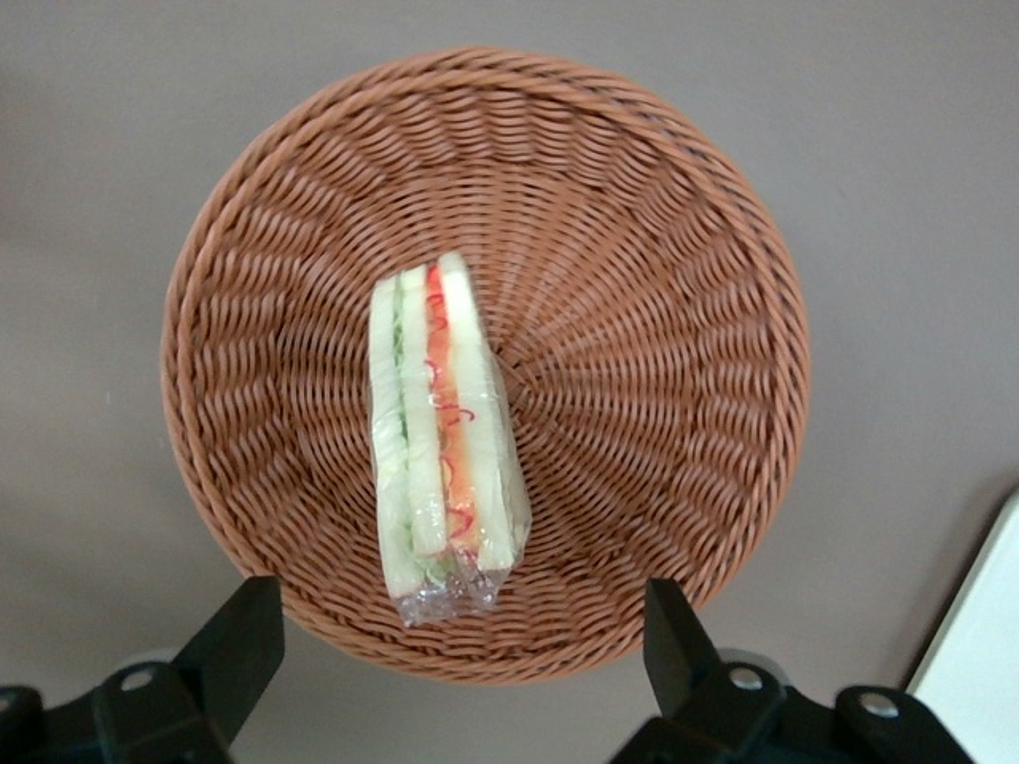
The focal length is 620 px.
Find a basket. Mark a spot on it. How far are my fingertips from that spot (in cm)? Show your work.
Where the fingertips would meet: pixel (468, 588), depth ≈ 16.3 cm
Basket: pixel (639, 290), depth ≈ 30.5 cm
Forward = object depth - fingertip depth = 30.5 - 16.3 = 14.2 cm
Right of the fingertips ≈ 7.4 cm
Down from the fingertips ≈ -10.2 cm
Distance = √(forward² + right² + down²) = √(14.2² + 7.4² + (-10.2)²) = 19.0 cm
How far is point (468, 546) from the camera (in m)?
0.219
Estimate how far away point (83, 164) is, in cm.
31.1
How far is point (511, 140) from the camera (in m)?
0.281
